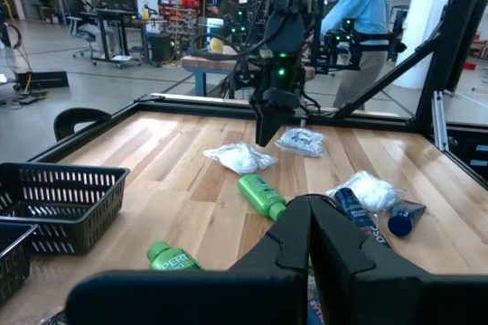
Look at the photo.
Input: How far off are the gripper fingertips from the white packet at (239, 157)? No need to be exact.
Output: 40 centimeters
Input: how far left or right do the fingers have to go to be in line with the black basket at (62, 198)
No need to be exact.
Output: Left by 29 centimeters
Input: Suppose you drive the end effector forward by 40 centimeters. Would you still come up short of the green bottle at (269, 202)? True or false?
Output: False
Input: How far is the black basket at (62, 198) beyond where the jaws currently end, along the gripper axis? No need to be exact.
Output: 24 centimeters
Input: From the wrist camera, does the green bottle at (269, 202) show up left or right of the gripper?
Output: Left
